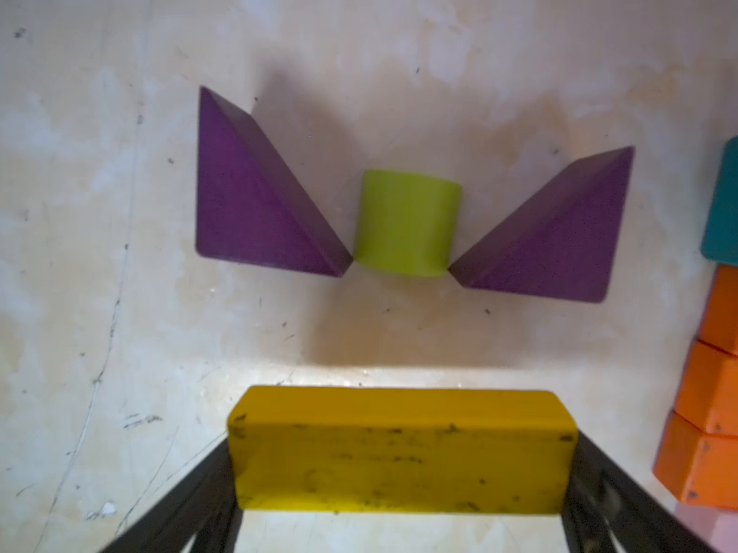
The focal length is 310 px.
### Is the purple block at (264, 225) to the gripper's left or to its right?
left

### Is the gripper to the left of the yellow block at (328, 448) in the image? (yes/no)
no

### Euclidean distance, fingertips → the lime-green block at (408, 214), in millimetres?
69 mm

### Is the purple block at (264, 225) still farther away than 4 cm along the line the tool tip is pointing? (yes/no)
no

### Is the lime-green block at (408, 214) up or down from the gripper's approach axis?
up

